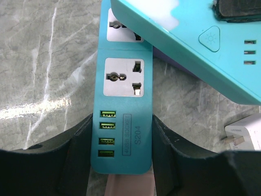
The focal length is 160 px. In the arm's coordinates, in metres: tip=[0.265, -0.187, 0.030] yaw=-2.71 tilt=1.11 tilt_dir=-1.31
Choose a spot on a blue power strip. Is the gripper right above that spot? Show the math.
Blue power strip: at (125, 94)
Spot straight below the gripper: (123, 117)
Gap right in the picture ≈ -0.006 m
Gap up in the picture ≈ 0.018 m
Picture right, in the arm's axes = (cos(yaw), sin(yaw)) = (cos(-2.71), sin(-2.71)) = (-0.908, -0.418)
Picture up, in the arm's axes = (-sin(yaw), cos(yaw)) = (0.418, -0.908)
Move = gap right · picture right + gap up · picture up = -0.006 · (-0.908, -0.418) + 0.018 · (0.418, -0.908) = (0.013, -0.014) m
Target = tip + move = (0.265, -0.187) + (0.013, -0.014) = (0.278, -0.201) m
Length of the move = √(0.013² + (-0.014)²) = 0.019 m
Lined up (within 0.02 m)? 0.019 < 0.02, so yes
